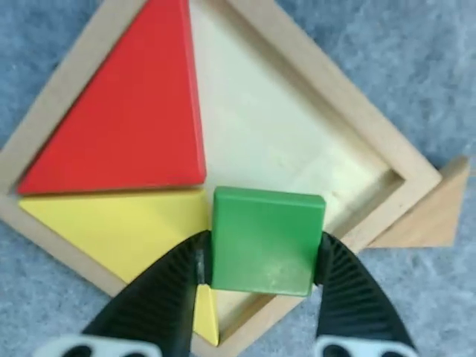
width across the green square: 1.4 inches.
camera depth of the big red triangle at (129,134): 4.4 inches.
